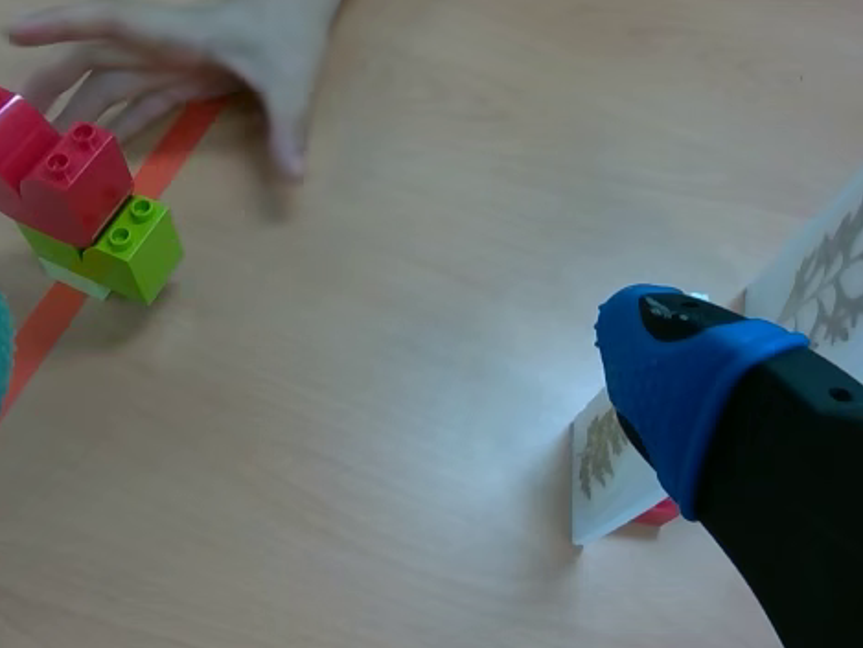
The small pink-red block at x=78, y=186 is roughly 36 millimetres across.
